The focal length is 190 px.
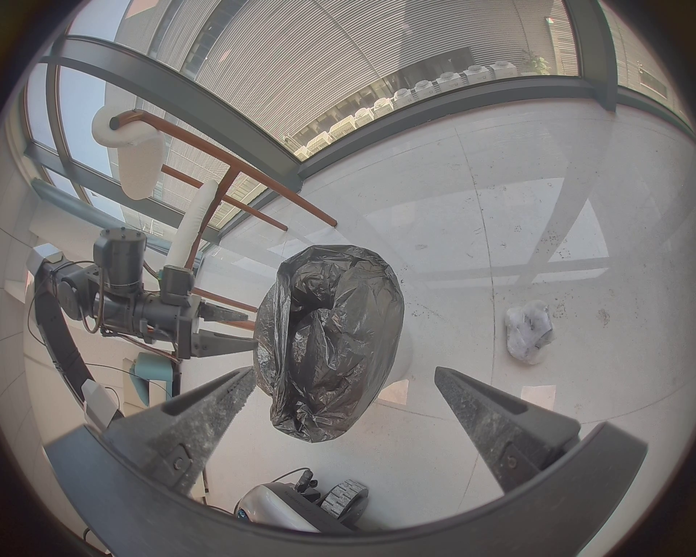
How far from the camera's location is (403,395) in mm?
376

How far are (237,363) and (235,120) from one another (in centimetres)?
120.2

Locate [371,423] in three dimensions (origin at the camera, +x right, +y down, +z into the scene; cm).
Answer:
(5.9, 35.4, 39.4)

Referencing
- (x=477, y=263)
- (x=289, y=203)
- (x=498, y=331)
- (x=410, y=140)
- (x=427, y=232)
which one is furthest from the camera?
(x=289, y=203)

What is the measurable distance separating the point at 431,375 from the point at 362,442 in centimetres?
25.6

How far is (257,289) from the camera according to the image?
90.4 cm

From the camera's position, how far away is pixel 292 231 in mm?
849

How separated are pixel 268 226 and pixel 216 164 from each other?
54.0 cm

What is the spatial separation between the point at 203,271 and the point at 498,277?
2.62 metres

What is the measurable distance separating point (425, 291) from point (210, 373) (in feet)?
4.85

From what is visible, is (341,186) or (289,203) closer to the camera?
(341,186)

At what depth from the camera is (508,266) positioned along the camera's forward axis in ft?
1.04

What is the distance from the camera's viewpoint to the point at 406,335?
41.5 centimetres

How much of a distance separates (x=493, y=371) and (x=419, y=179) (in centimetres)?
53.9

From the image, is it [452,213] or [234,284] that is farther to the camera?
[234,284]

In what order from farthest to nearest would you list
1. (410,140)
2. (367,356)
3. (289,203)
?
(289,203) > (410,140) > (367,356)

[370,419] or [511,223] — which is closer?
[511,223]

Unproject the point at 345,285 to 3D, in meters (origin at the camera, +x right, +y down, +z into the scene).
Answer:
(-0.002, 0.006, 0.227)

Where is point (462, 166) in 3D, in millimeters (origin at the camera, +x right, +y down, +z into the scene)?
(327, -325, 433)

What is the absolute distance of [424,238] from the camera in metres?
0.46

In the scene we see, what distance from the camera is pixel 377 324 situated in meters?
0.22

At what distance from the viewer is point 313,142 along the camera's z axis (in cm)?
80.1

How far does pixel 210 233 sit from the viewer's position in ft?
5.65
